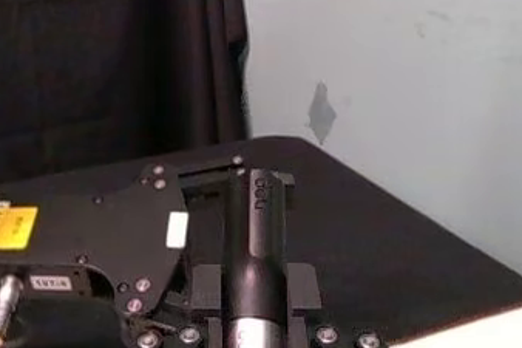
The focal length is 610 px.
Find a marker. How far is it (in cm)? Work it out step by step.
Location: (257, 262)
Endpoints: (223, 288), (286, 288)
Size in pixels = 286 − 223 = 63 px
Actual size ≈ 1.7 cm
Distance from the camera = focal length × actual size ÷ size in pixels = 610 × 1.7 ÷ 63 = 16.5 cm
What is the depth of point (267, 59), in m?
0.805
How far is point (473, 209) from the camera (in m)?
0.493
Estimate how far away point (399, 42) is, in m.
0.544
